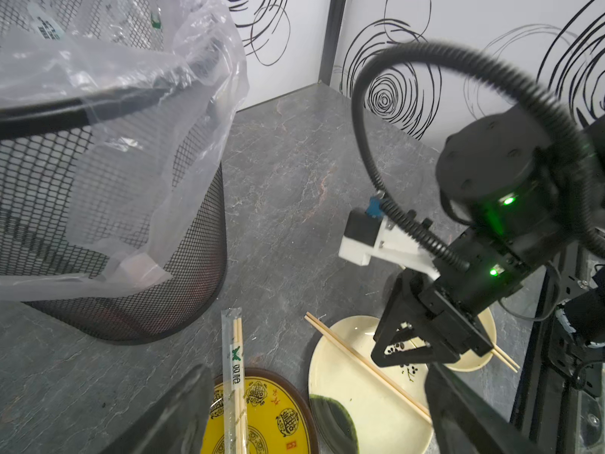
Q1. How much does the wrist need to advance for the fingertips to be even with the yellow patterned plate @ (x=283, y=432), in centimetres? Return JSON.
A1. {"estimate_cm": 8.4}

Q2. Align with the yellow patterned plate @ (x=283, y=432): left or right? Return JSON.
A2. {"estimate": "left"}

